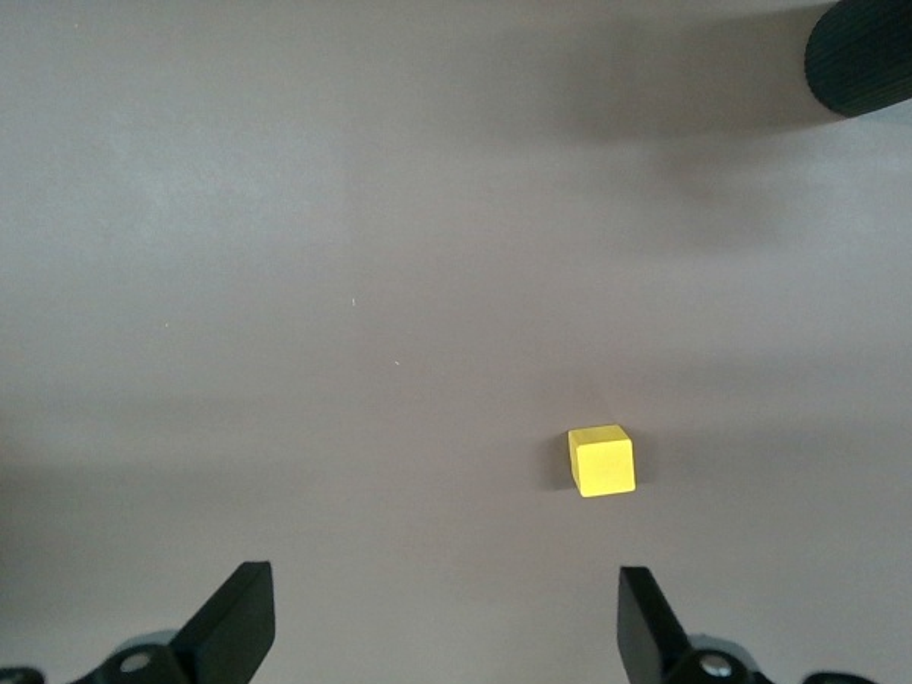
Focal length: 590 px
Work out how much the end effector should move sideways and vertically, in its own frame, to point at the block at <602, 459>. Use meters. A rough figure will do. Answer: Move 0.11 m right and 0.06 m down.
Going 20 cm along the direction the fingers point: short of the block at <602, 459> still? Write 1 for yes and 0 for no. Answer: 1
